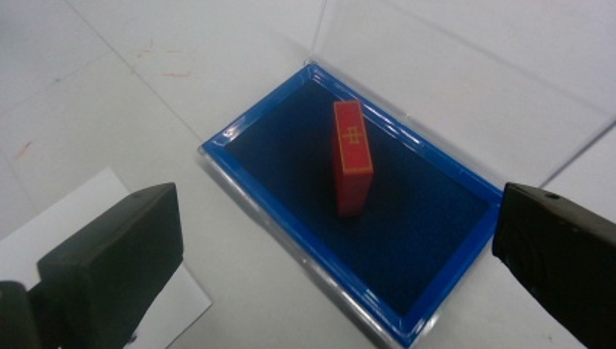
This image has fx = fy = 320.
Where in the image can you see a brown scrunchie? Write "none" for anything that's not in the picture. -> none
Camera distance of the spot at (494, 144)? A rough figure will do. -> Around 18 centimeters.
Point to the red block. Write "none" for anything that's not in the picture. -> (352, 156)
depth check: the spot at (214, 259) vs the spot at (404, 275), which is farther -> The spot at (214, 259).
